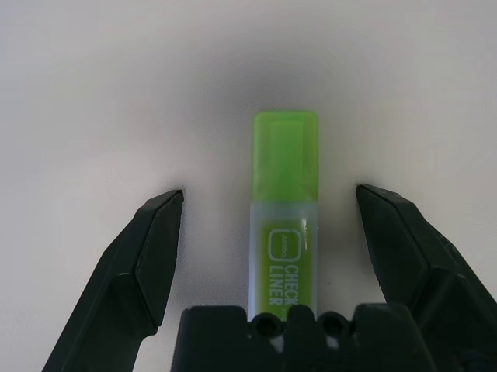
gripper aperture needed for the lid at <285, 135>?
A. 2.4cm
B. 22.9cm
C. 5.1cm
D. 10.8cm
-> A.
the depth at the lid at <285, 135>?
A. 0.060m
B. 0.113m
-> B.
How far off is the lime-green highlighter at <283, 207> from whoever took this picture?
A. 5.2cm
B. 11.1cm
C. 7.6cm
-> B.
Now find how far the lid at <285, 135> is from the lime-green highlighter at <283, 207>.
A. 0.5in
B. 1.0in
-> B.
